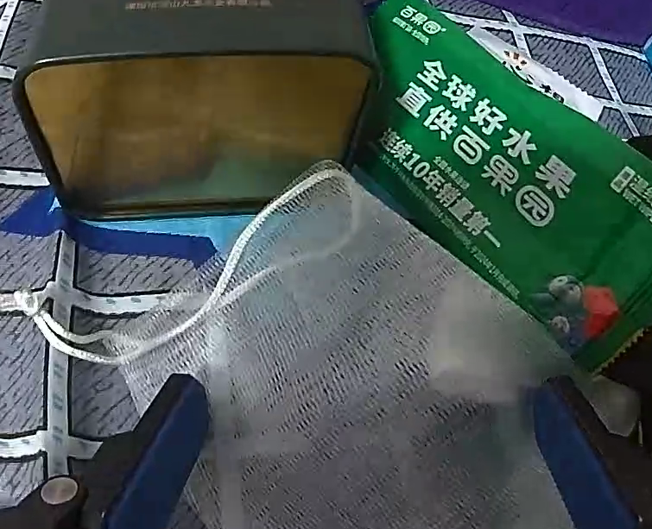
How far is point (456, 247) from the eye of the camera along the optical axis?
12.9cm

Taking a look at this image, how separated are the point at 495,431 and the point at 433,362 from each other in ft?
0.077

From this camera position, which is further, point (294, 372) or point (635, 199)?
point (294, 372)

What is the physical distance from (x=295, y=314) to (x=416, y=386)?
0.034 m

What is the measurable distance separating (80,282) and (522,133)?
4.70 inches

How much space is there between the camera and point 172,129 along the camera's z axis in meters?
0.115

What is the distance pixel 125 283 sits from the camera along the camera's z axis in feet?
0.442

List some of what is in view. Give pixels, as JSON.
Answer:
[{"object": "white mesh drawstring pouch", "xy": [355, 405]}]

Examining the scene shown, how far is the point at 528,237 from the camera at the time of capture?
116mm

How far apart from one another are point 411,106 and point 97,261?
9.6 cm

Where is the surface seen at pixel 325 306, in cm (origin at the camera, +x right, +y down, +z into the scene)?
(0.0, 1.0, 13.0)

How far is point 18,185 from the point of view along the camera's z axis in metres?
0.140

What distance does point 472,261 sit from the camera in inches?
4.94

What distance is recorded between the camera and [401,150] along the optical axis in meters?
0.141

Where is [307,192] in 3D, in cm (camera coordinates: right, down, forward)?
(-0.5, -1.9, 13.7)

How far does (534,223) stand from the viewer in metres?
0.116

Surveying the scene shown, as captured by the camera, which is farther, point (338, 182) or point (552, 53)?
point (552, 53)
